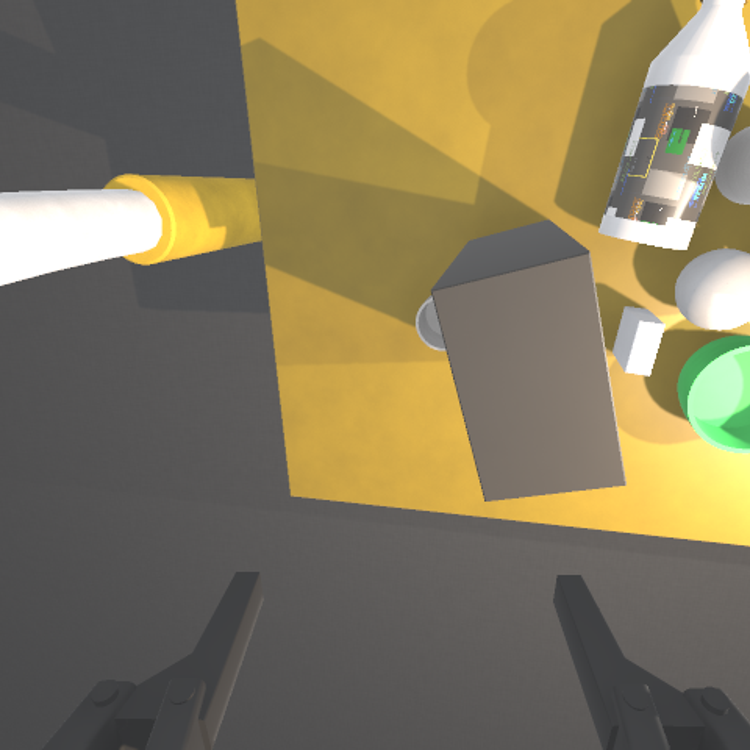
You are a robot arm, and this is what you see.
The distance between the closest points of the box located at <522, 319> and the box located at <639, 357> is 0.039 meters.
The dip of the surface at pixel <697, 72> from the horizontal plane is 16°.
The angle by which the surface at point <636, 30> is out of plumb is 90°.
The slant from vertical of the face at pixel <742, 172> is 1°.
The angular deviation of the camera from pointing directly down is 25°.
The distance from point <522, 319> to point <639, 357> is 0.234 meters.
